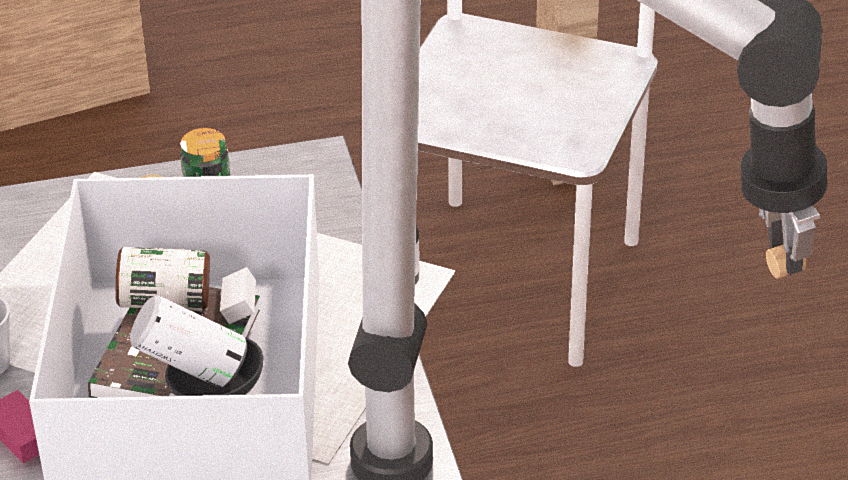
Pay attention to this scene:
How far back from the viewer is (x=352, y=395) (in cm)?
241.2

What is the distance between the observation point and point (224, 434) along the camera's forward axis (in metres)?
2.203

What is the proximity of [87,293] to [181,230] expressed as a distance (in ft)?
0.480

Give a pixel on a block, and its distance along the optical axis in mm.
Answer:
(18, 426), 2342 mm

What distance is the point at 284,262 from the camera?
2.561m

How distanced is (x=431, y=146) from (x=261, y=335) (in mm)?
1085

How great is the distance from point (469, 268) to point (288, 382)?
5.099ft

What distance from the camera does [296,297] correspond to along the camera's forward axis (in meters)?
2.550

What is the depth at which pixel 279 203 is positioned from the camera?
2499 millimetres

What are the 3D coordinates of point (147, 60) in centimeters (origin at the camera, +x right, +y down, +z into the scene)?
(-63.6, -41.3, 454.1)

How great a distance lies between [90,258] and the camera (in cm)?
255.2

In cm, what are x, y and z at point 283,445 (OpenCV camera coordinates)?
(-15.8, 23.0, 221.5)

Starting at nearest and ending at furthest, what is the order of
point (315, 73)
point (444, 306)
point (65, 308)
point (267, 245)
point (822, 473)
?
point (65, 308) < point (267, 245) < point (822, 473) < point (444, 306) < point (315, 73)

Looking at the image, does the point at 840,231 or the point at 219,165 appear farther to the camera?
the point at 840,231

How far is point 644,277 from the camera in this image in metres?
3.927

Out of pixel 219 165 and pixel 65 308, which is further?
pixel 219 165

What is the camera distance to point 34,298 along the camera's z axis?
100.76 inches

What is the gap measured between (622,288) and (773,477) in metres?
0.564
